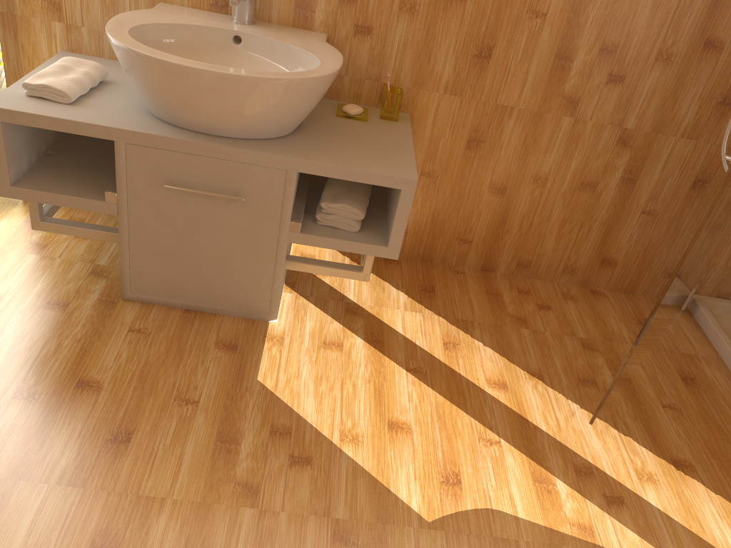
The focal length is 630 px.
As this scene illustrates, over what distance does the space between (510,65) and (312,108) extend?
701 mm

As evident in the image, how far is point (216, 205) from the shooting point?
5.80 ft

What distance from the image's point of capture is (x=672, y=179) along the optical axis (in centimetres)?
225

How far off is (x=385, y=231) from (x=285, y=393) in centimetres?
56

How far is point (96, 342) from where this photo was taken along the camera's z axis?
179 cm

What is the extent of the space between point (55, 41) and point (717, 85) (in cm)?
213

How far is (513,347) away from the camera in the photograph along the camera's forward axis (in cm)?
212

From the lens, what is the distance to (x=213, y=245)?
6.04 feet

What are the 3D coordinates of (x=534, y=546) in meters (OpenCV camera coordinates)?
(0.40, 0.65, 1.51)

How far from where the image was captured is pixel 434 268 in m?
2.43

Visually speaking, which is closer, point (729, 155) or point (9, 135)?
point (9, 135)

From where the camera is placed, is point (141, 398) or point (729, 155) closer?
point (141, 398)

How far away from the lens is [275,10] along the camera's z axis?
1.94 meters

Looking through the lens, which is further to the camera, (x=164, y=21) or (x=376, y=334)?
(x=376, y=334)

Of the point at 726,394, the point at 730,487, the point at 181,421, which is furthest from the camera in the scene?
the point at 726,394

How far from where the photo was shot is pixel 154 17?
5.89ft

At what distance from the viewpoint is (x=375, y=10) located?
194 centimetres

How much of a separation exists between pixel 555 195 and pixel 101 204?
4.99 ft

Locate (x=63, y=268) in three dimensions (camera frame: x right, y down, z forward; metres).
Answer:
(-0.97, -0.02, 2.03)

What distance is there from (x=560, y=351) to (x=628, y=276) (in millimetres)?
568

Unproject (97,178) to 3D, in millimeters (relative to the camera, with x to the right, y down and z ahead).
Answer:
(-787, -280, 1858)

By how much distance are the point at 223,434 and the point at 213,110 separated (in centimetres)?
83

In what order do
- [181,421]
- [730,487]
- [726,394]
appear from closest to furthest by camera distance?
[181,421]
[730,487]
[726,394]
